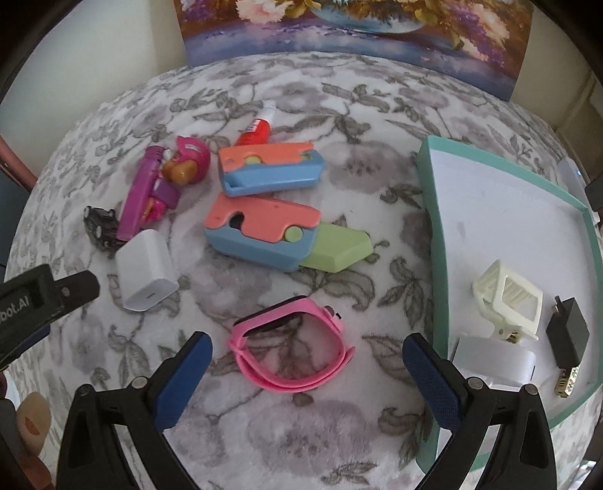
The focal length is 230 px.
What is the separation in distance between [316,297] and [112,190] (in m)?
0.245

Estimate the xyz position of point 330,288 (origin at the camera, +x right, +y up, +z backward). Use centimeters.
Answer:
(1.5, -1.4, -13.8)

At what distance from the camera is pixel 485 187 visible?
0.152 meters

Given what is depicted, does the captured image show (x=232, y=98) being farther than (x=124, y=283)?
Yes

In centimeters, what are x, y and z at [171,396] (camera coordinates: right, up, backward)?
(-4.9, -4.7, -6.4)

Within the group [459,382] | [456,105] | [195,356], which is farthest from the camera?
[456,105]

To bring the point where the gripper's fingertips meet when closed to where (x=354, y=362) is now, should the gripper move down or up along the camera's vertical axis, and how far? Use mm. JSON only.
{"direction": "down", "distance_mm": 20}

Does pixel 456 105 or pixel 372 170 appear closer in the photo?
pixel 372 170

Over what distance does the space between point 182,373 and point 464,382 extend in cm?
10.7

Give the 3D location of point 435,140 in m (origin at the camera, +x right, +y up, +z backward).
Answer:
(0.098, 0.094, -0.135)

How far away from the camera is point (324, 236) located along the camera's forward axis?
0.133m

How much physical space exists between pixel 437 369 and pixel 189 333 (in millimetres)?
141

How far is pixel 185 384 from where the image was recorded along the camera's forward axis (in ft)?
0.247

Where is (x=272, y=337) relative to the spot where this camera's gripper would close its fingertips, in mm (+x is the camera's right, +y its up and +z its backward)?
(-21, -6, -2)

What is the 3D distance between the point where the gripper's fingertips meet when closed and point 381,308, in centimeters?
4.6

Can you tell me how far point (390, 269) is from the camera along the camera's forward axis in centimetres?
14.0

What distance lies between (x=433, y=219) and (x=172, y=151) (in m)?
0.195

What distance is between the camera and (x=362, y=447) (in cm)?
10.6

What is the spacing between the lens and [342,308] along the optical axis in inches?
5.28

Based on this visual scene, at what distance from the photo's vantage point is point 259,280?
0.465ft

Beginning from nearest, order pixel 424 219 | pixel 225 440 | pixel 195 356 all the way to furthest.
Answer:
pixel 195 356, pixel 225 440, pixel 424 219

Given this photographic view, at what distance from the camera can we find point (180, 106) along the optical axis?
0.710ft

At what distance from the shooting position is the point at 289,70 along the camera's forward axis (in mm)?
223

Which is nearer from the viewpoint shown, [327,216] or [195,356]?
[195,356]

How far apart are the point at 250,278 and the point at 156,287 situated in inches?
2.48

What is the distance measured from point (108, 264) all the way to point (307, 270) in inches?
7.02

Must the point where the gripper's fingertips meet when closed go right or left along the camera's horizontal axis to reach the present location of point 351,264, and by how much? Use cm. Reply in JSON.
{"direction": "right", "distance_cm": 2.7}
